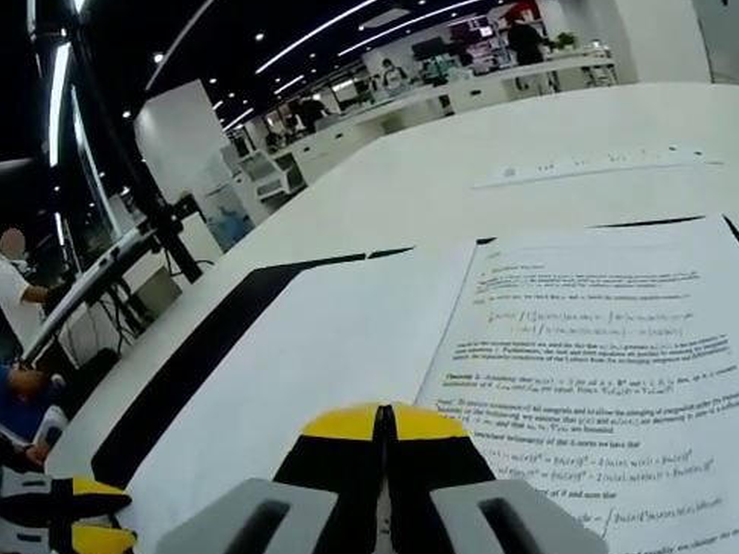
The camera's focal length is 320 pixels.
What's the camera's distance to the surface at (x=575, y=481) (centimetres)?
7.2
For this image, is the camera closer to the surface at (x=536, y=127) or not, when compared with the surface at (x=481, y=49)? Return a boolean.
True
What's the depth of the surface at (x=263, y=414) in this frame (centimetres)?
16.9
How far away does the surface at (x=274, y=280) sit from the point where this was shot (centimetres)?
33.9
